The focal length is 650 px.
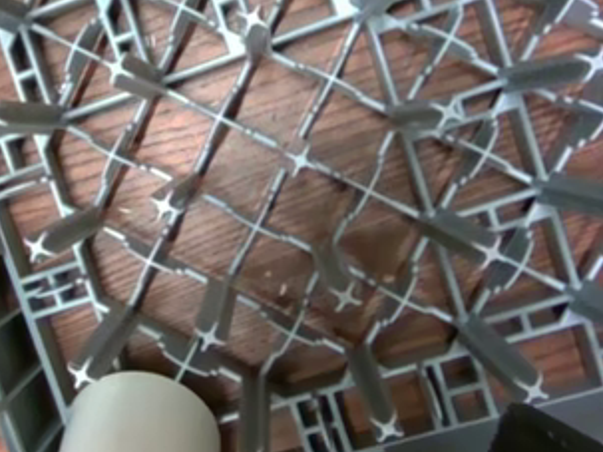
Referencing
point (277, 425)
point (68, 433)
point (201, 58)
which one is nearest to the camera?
point (68, 433)

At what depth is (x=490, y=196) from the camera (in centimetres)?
32.4

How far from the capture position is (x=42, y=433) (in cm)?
30.4

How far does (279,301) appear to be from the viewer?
330 millimetres

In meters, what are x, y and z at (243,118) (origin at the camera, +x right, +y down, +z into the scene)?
(-0.029, -0.053, 0.316)

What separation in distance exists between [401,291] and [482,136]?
81mm

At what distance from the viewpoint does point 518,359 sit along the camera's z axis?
26.4 centimetres

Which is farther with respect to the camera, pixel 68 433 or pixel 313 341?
pixel 313 341

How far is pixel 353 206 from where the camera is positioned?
324 millimetres

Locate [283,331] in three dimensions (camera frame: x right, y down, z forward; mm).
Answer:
(-10, 52, 328)

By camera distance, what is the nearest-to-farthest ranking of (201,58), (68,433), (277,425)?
(68,433) < (201,58) < (277,425)

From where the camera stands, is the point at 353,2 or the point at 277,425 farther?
the point at 277,425

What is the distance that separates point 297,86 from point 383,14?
0.165 feet

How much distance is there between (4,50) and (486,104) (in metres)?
0.23

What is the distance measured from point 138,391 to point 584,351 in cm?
21.2

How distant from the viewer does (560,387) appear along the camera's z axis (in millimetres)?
343

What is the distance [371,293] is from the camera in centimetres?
33.2

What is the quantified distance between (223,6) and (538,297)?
0.20 meters

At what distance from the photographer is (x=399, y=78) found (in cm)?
31.6

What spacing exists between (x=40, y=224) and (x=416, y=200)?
0.616 feet

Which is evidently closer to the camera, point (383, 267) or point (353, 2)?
point (353, 2)

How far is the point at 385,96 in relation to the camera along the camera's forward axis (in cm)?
31.4

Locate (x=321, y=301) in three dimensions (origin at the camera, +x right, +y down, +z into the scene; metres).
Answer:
(0.008, 0.037, 0.331)
